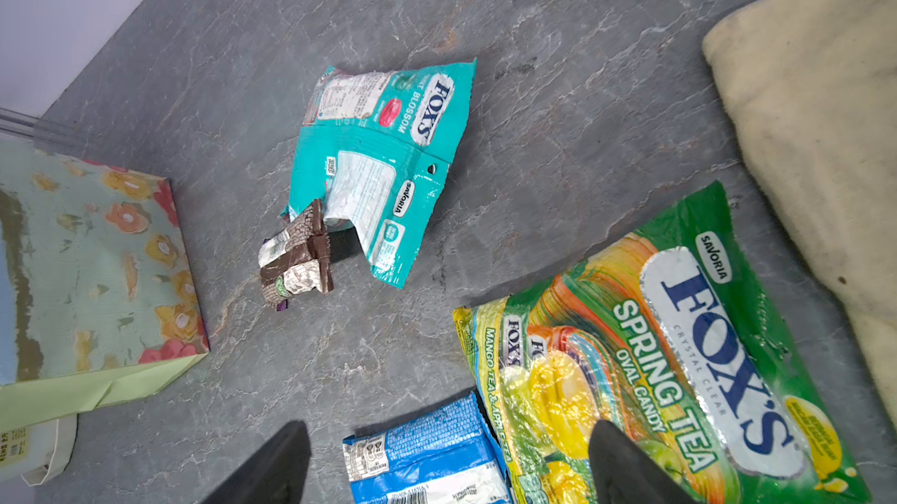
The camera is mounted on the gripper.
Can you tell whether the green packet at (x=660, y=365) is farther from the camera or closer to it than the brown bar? closer
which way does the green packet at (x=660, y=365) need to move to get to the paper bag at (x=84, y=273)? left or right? left
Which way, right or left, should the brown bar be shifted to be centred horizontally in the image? right
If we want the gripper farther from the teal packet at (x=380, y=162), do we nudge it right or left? right
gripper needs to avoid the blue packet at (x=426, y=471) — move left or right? right
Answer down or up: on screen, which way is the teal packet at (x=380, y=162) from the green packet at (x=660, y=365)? up
